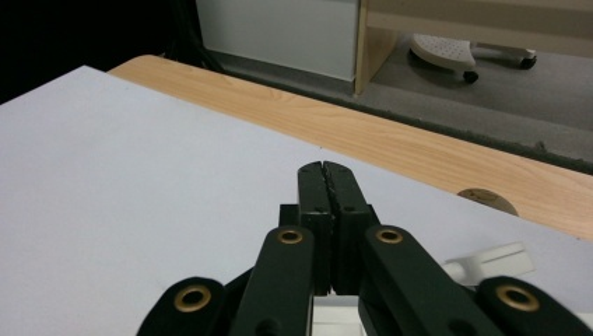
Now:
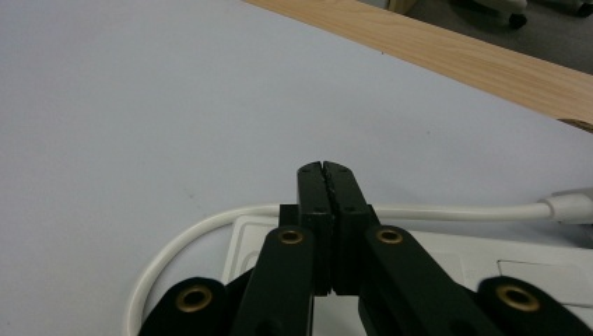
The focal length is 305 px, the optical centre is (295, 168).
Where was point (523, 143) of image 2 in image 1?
[430, 217]
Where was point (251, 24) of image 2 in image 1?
[215, 130]
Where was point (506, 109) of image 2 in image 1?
[418, 188]
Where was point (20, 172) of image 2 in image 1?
[18, 281]
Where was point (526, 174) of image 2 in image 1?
[432, 244]
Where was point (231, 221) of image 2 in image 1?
hidden
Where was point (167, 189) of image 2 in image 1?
[143, 285]
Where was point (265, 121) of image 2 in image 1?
[224, 216]
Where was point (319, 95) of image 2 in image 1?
[269, 190]
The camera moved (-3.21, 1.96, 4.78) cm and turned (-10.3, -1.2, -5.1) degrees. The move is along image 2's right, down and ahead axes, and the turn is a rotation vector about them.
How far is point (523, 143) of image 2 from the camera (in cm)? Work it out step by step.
Match in image 1: (430, 217)
Lens distortion: small
With the camera's turn undone = (430, 217) rotated by (10.3, 1.2, 5.1) degrees = (433, 174)
Shift in x = 433 - 523 = -90 px
Pixels from centre = 433 - 295 = 138 px
Depth = (focal length * move right - pixels from centre * move ahead) / shift = (305 * (-3.21) - 138 * 4.78) / (-90) = (-979.05 - 659.64) / (-90) = -1638.69 / (-90) = 18.2 cm
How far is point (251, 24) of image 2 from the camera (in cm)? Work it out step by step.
Match in image 1: (215, 130)
Lens distortion: small
With the camera's turn undone = (215, 130) rotated by (10.3, 1.2, 5.1) degrees = (225, 66)
Shift in y = 66 - 24 = 42 px
Pixels from centre = 66 - 168 = -102 px
Depth = (focal length * move down - pixels from centre * move ahead) / shift = (305 * 1.96 - (-102) * 4.78) / 42 = (597.8 - (-487.56)) / 42 = 1085.36 / 42 = 25.8 cm
